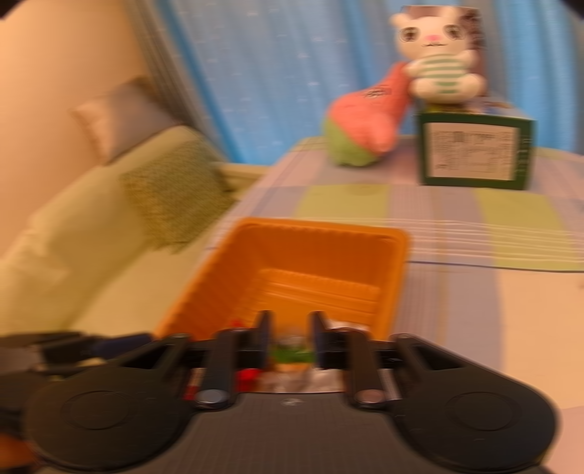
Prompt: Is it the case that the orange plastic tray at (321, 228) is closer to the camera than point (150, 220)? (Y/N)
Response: Y.

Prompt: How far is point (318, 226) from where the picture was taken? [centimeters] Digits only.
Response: 30.0

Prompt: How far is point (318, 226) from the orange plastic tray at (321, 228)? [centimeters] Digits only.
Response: 0.4

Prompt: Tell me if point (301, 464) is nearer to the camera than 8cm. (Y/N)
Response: Y.

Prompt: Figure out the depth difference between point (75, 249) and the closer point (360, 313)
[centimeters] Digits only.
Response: 61.4

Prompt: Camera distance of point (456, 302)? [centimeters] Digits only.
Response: 25.2

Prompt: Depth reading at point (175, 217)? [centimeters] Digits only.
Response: 105.8

